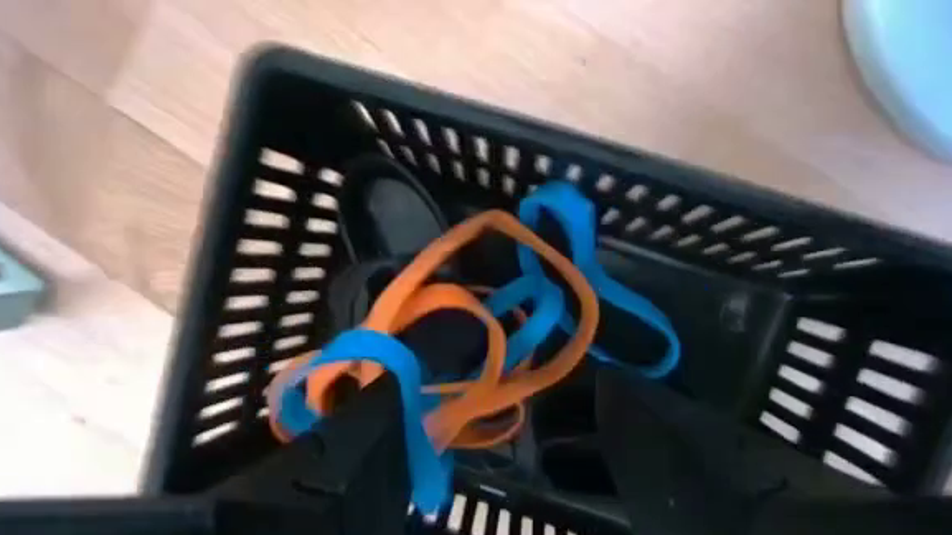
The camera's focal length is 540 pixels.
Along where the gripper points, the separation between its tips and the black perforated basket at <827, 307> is 0.030 m.
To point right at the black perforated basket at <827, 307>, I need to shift 0.082 m right and 0.005 m up.
